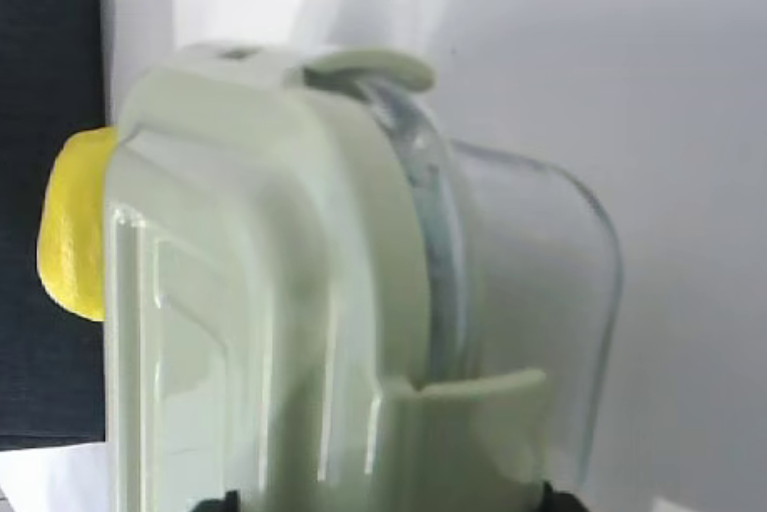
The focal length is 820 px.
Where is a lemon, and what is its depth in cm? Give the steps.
Position in the image: (72, 221)
Opposite edges: (68, 308), (81, 133)
Size in pixels = sqrt((81 - 68)^2 + (308 - 133)^2) = 175 px
Actual size ≈ 6.0 cm
Distance = focal length * actual size / size in pixels = 820 * 6.0 / 175 = 28.1 cm
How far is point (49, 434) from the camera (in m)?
0.37
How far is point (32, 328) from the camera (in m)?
0.34
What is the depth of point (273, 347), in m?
0.09
